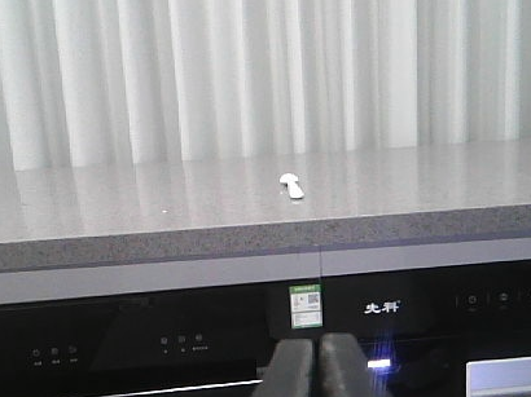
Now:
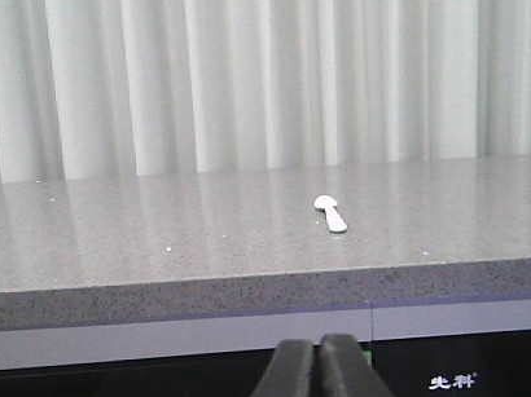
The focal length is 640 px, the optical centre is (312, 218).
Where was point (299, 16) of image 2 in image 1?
[269, 27]
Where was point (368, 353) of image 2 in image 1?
[318, 286]
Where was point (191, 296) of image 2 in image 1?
[184, 242]
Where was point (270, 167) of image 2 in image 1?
[245, 155]
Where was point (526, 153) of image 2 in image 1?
[460, 142]
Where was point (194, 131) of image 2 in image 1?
[181, 125]
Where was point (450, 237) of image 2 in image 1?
[381, 200]
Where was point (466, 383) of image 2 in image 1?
[393, 308]
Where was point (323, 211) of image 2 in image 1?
[286, 185]
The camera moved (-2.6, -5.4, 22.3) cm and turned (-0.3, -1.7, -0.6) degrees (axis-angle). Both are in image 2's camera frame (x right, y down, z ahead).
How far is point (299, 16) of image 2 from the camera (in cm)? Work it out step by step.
Match in image 1: (269, 27)
Lens distortion: small
Without the rotation = (269, 27) rotated by (0.3, 1.7, 0.6) degrees = (290, 23)
Disparity in x = 290 − 299 = -9 px, too small to triangulate
Depth by eye ≈ 123.4 cm
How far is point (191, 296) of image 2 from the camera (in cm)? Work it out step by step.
Match in image 1: (184, 242)
Lens distortion: small
Without the rotation = (184, 242) rotated by (0.3, 1.7, 0.6) degrees = (203, 237)
Disparity in y = 237 − 296 = -59 px
Pixels from centre = 237 − 218 = 19 px
Depth = (focal length × move down − pixels from centre × move ahead) ÷ disparity = (640 × (-5.4) − 19 × 22.3) ÷ (-59) = (-3456 − 423.7) ÷ (-59) = -3879.7 ÷ (-59) = 65.8 cm
